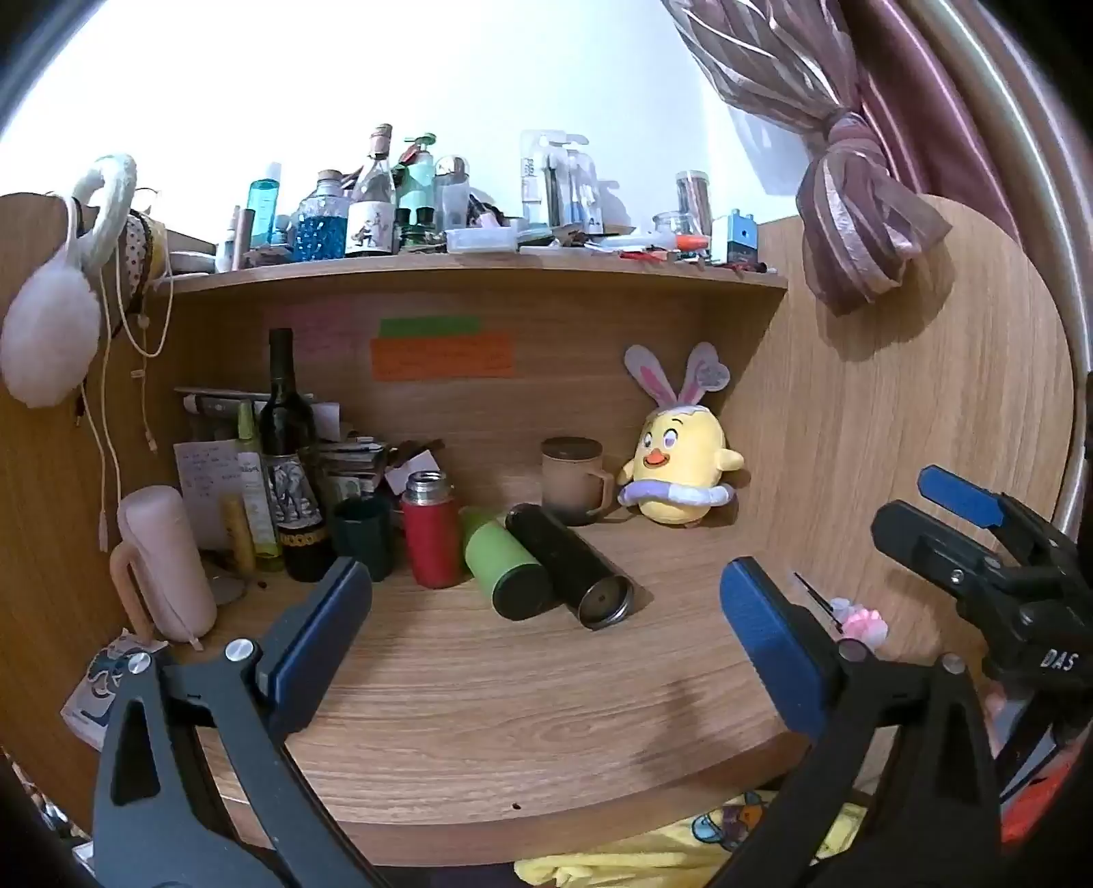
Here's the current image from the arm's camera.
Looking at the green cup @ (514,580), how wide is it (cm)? 5.8 centimetres wide.
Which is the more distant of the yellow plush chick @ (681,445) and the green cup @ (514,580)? The yellow plush chick.
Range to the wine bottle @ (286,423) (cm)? Approximately 39.1 centimetres.
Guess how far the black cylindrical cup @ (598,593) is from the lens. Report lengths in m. Somewhere near 0.380 metres.
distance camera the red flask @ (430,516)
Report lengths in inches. Estimated at 16.7 inches.
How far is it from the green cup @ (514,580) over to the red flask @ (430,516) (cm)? About 11.2 centimetres.
